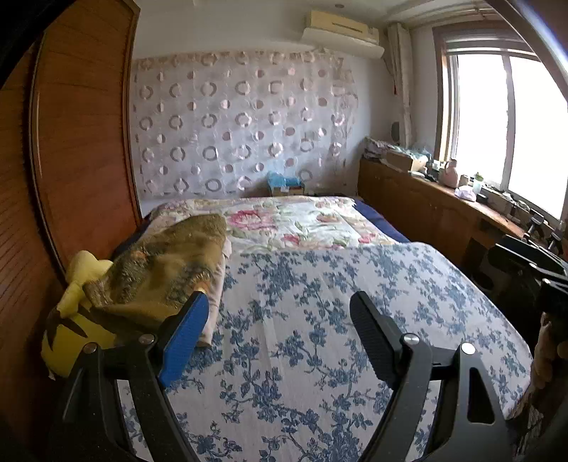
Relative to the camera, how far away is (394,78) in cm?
155.8

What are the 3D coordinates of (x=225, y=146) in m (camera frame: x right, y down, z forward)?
(-0.477, -0.840, 1.819)

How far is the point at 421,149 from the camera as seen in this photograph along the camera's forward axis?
1644mm

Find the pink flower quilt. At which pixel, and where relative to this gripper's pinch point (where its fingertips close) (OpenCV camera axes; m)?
(295, 220), offset (0.093, -0.139, 1.068)

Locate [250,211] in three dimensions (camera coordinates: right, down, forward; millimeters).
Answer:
(-163, -169, 1284)

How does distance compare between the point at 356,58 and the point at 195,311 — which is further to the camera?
the point at 356,58

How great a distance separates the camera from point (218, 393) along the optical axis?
0.183 meters

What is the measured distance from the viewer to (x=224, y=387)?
0.622 ft

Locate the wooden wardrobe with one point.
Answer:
(78, 142)

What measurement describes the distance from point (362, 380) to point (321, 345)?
69mm

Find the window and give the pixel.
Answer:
(504, 117)

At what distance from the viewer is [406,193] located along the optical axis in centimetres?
155.7

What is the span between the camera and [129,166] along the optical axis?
937 millimetres

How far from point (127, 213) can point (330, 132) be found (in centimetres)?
184.8

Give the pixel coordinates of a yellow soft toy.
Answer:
[75,309]

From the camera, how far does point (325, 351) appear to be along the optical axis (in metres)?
0.236

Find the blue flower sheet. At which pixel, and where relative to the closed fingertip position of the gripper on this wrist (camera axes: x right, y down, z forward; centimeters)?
(320,284), offset (6.8, 3.7, 21.5)

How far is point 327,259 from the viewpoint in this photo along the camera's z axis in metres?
0.410

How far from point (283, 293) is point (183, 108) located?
1.945 metres

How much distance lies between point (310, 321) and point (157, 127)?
2076 millimetres

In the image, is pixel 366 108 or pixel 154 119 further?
pixel 366 108

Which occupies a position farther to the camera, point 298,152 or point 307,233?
point 298,152
